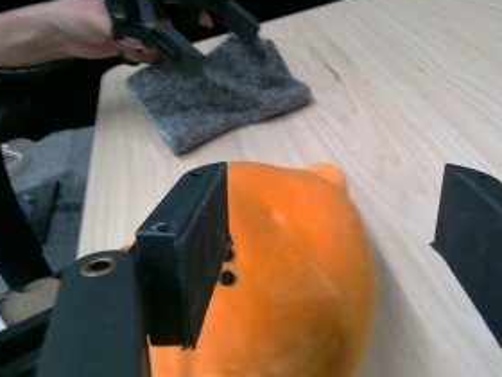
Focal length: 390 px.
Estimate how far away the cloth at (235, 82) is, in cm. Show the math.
Actual size ~ 14.4 cm
Opposite edges: (149, 116), (284, 63)
Size in the image = sqrt((284 - 149)**2 + (116 - 63)**2) = 145 px
Distance = focal length * actual size / size in the image = 390 * 14.4 / 145 = 38.7 cm
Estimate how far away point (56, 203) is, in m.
1.354
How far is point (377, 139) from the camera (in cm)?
33.6
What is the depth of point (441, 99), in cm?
36.1
